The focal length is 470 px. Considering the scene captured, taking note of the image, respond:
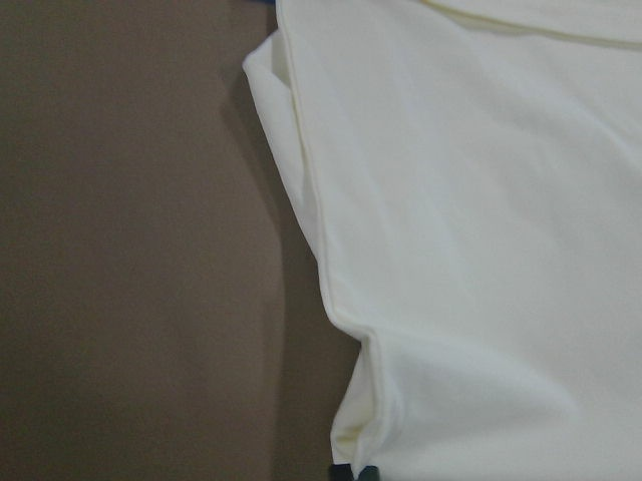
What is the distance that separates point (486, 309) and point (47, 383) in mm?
196

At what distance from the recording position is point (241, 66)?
242 mm

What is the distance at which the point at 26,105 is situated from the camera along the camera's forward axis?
0.701 feet

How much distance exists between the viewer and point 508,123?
0.867 feet

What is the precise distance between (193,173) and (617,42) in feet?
0.925

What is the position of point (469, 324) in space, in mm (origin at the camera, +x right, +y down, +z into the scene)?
(71, 39, 223)

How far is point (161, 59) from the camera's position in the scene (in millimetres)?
234

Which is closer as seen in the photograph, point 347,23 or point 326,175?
point 326,175

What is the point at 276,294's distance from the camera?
0.213 m

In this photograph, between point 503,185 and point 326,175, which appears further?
point 503,185

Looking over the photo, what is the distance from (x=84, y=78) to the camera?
223mm

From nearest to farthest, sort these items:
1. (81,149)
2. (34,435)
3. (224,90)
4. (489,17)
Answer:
(34,435) → (81,149) → (224,90) → (489,17)

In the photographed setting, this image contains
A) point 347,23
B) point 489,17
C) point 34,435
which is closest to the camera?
point 34,435

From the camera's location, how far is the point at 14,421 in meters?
0.178

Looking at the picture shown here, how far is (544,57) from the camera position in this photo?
0.283m

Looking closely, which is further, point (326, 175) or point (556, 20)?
point (556, 20)

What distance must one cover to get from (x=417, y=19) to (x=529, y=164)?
0.105 meters

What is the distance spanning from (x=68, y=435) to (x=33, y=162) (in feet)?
0.386

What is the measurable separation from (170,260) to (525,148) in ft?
0.653

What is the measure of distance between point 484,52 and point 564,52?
0.057m

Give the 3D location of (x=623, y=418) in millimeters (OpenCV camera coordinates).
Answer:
(148, 86, 227)

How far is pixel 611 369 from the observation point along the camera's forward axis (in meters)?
0.235

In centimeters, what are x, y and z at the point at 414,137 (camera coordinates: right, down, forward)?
(4.9, -5.6, 24.7)
